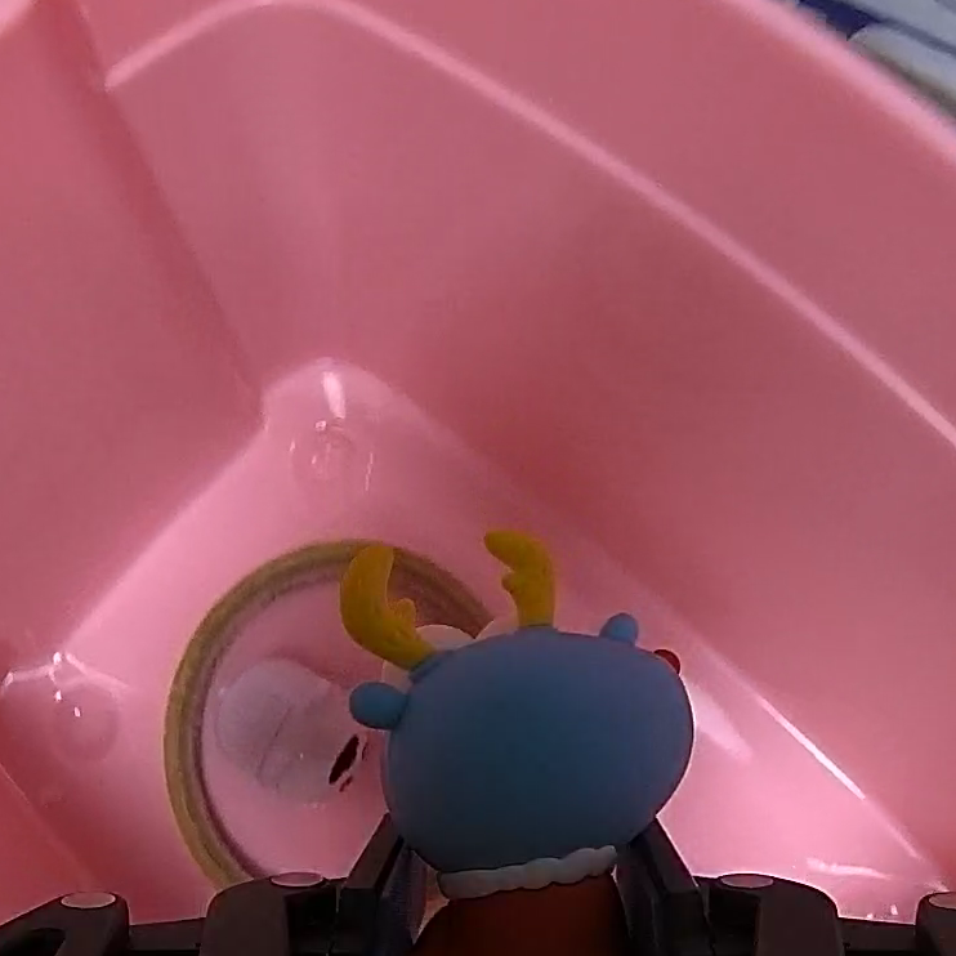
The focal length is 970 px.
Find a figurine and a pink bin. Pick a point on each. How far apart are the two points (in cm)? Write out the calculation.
Figurine: at (536, 744), depth ≈ 11.1 cm
Pink bin: at (349, 179), depth ≈ 16.7 cm
Offset in the image plane ≈ 10.3 cm
Depth offset = 16.7 − 11.1 = 5.6 cm
Straight-line distance = √(offset in the image plane² + depth offset²) = √(10.3² + 5.6²) = 11.7 cm
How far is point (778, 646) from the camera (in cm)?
20.7
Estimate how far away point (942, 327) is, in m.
0.113
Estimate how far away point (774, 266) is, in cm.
12.5
